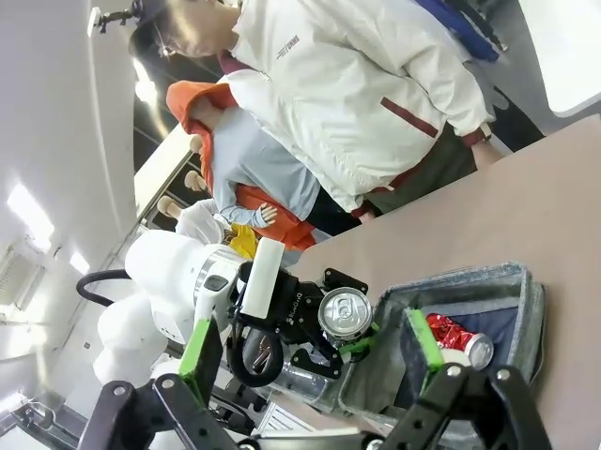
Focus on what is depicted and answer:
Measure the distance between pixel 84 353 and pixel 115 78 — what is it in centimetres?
402.4

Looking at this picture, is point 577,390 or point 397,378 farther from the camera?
point 397,378

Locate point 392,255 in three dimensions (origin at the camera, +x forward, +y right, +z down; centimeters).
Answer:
(79.7, 21.7, 5.8)

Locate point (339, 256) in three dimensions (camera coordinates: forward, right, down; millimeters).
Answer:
(1068, 120, 79)

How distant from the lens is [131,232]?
5071 mm

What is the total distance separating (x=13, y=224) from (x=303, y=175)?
7.490 feet

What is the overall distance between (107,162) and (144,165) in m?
2.38

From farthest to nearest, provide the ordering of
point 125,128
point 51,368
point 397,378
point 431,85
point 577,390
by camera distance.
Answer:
point 51,368, point 125,128, point 431,85, point 397,378, point 577,390

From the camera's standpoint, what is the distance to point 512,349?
0.965 feet

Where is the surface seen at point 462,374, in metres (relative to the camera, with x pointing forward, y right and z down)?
(0.090, 0.049, 0.044)

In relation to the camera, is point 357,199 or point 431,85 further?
point 357,199

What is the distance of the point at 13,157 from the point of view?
1640 mm

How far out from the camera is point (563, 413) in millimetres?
252

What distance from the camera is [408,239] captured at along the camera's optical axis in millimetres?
776

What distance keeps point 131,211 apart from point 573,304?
533.6cm

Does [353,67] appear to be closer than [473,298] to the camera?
No

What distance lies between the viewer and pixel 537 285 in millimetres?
341

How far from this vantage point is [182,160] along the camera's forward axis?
5.58 metres

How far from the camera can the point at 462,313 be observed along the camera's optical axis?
0.48 meters

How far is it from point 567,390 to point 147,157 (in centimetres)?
620.9

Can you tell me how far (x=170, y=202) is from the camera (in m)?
2.50

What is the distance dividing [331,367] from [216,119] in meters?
1.24

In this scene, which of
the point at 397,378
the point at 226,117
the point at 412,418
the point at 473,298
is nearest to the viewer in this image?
the point at 412,418
